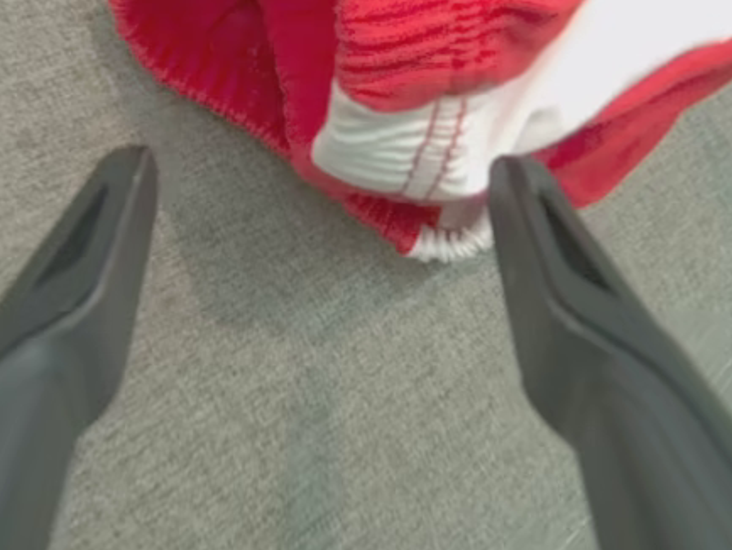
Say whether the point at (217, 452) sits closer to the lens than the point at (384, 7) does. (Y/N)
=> N
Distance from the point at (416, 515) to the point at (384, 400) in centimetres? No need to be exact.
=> 2 cm
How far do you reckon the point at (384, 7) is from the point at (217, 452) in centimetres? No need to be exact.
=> 9 cm
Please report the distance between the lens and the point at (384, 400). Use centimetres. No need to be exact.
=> 17 cm
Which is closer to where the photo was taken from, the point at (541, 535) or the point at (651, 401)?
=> The point at (651, 401)
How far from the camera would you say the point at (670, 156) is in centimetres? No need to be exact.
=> 23 cm
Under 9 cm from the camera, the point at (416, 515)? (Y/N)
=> N
